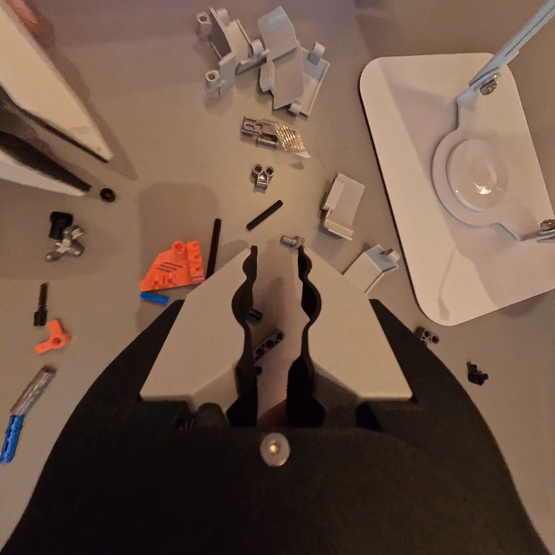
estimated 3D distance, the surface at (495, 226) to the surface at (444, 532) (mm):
258
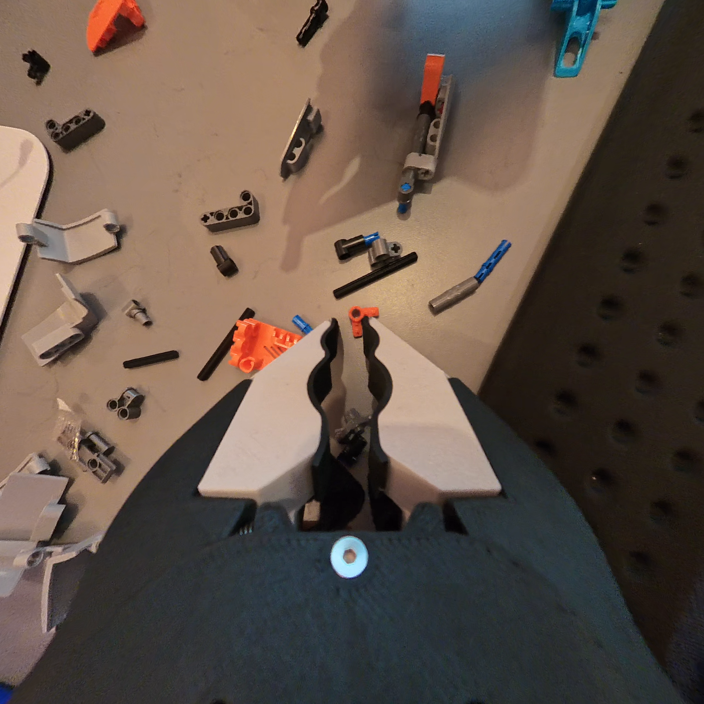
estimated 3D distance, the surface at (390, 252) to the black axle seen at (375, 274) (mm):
13
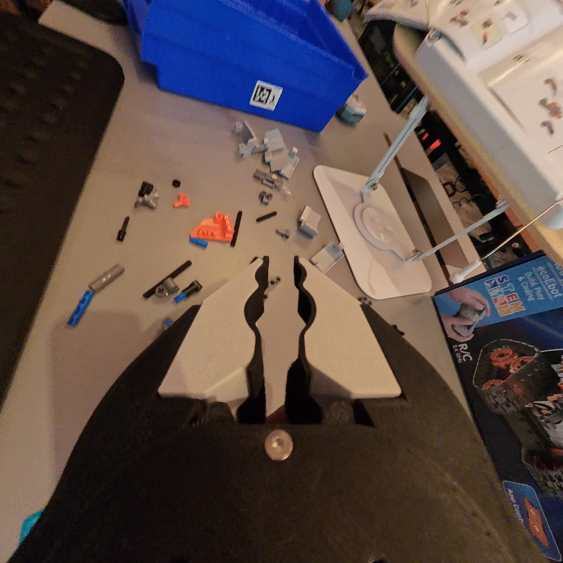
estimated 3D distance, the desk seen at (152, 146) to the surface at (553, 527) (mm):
530
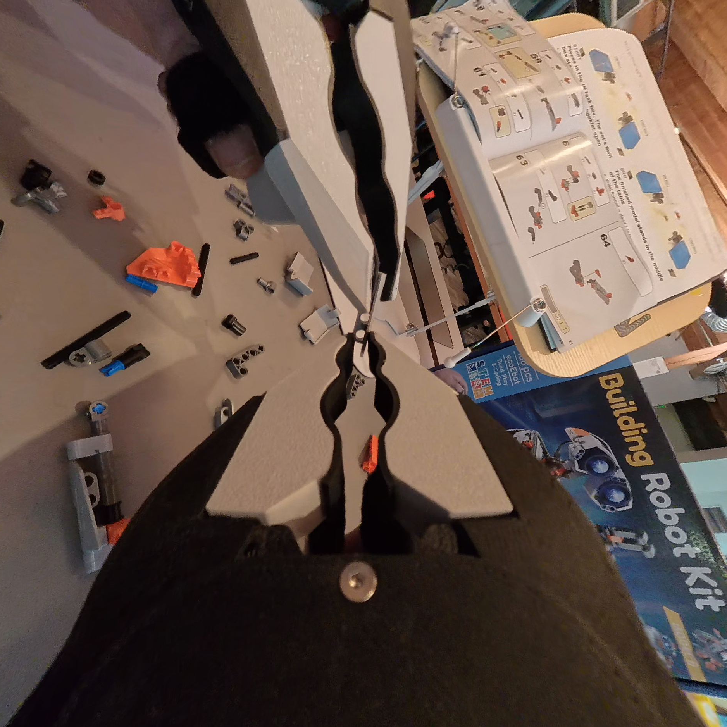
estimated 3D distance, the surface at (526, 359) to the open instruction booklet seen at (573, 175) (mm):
178
